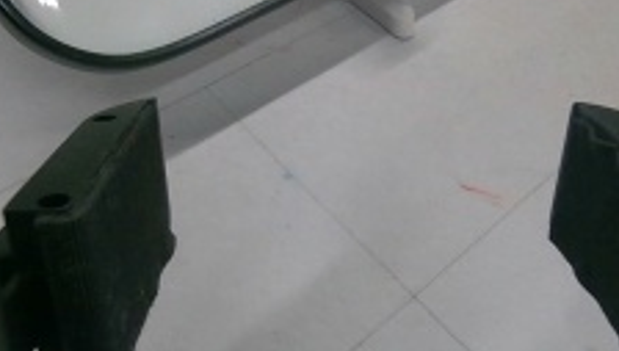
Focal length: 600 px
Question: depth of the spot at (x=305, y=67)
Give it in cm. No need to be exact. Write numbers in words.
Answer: twenty centimetres

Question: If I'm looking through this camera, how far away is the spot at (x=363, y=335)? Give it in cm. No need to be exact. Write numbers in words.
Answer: fifteen centimetres

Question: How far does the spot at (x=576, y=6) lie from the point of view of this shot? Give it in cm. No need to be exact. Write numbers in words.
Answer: twenty-four centimetres

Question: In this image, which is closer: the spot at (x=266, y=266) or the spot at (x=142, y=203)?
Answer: the spot at (x=142, y=203)

